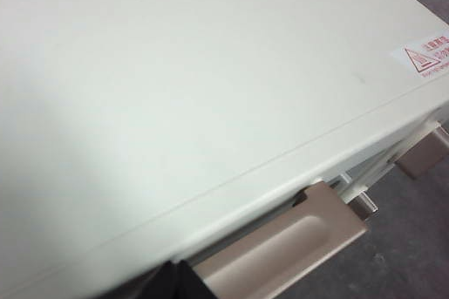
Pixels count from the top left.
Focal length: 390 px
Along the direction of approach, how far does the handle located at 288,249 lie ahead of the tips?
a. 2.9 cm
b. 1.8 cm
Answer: b
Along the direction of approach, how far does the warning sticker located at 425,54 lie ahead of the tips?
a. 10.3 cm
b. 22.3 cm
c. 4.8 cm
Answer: a
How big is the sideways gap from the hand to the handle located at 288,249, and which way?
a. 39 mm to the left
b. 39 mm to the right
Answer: b
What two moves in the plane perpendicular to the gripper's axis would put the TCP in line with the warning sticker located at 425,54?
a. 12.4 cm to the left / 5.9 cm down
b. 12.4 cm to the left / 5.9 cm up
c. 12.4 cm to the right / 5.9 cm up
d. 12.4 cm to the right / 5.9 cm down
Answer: c
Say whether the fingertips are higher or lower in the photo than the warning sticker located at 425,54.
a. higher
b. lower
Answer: b
